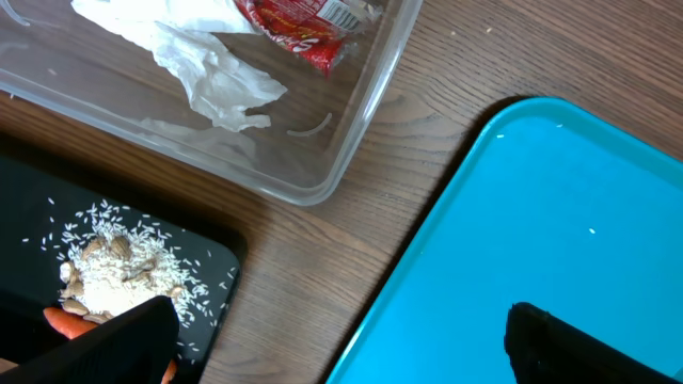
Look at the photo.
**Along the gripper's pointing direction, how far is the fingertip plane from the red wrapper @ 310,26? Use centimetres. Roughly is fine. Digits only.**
18

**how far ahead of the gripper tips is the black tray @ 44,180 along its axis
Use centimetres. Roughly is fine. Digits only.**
20

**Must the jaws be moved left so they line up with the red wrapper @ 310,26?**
Yep

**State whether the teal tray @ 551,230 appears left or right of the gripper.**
right

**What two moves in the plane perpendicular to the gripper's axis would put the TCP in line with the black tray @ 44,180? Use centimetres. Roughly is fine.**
26 to the left, then 5 down

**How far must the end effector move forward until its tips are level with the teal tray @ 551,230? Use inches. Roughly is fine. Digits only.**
7

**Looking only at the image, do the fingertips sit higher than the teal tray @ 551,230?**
Nope

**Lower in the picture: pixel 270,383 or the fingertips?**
Pixel 270,383

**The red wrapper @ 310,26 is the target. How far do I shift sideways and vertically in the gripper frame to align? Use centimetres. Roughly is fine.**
2 to the left, then 7 up

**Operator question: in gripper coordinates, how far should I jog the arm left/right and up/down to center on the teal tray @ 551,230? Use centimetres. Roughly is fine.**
18 to the right, then 9 down

